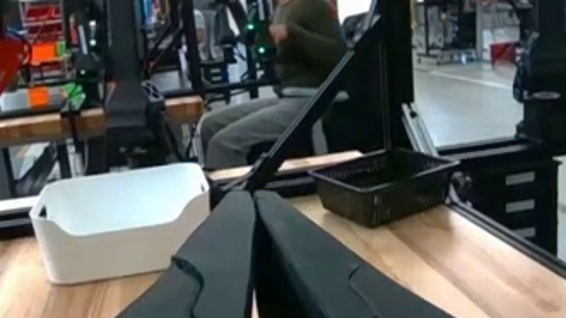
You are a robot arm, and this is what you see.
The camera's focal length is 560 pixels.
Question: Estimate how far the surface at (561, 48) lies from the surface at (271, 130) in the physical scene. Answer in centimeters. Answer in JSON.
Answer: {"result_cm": 116.9}

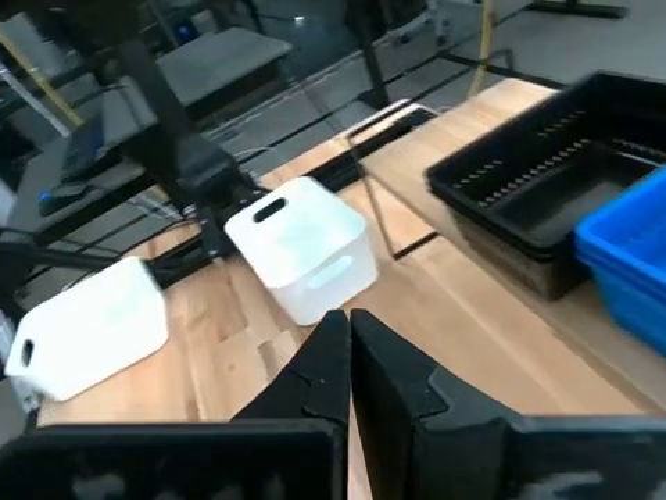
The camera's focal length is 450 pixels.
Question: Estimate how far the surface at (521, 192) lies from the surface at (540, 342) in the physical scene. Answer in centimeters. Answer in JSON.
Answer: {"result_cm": 16.0}

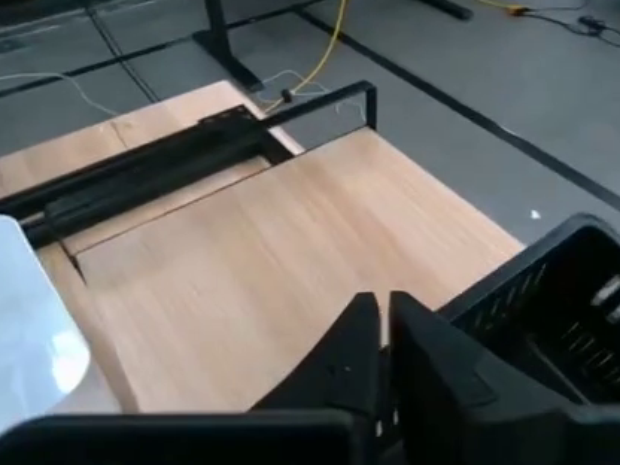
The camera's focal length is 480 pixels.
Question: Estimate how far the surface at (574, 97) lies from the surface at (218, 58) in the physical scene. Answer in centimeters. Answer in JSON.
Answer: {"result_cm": 173.3}

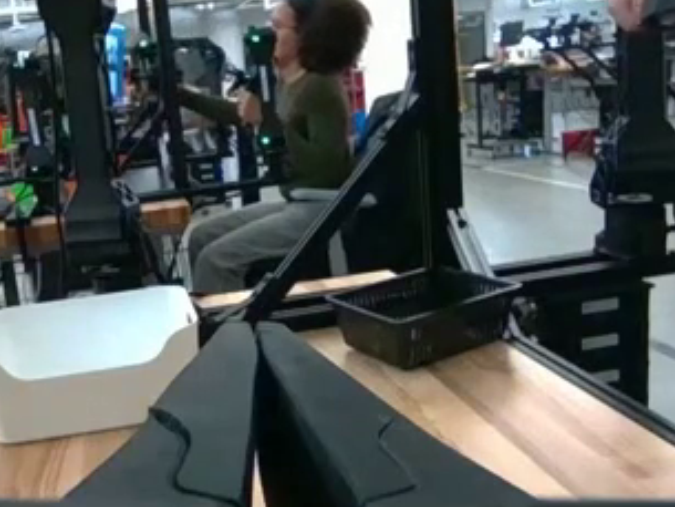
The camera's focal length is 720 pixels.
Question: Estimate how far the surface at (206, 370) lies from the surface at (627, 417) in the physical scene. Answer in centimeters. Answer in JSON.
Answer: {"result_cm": 55.5}

